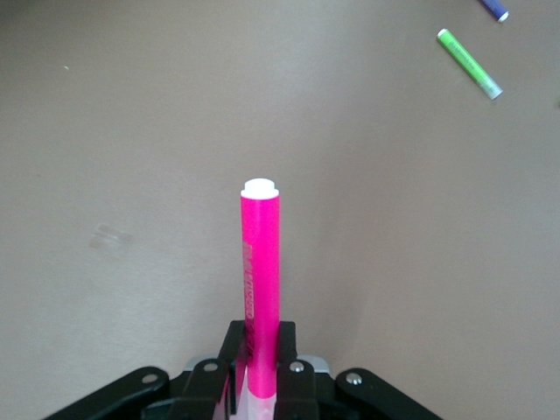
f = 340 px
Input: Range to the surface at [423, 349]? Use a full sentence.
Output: The surface at [423, 349] appears at a camera distance of 325 millimeters.
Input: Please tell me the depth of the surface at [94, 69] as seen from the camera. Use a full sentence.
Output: The surface at [94, 69] lies at roughly 350 millimeters from the camera.
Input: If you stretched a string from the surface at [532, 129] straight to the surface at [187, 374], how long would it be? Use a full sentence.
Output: The Euclidean distance from the surface at [532, 129] to the surface at [187, 374] measures 578 millimeters.
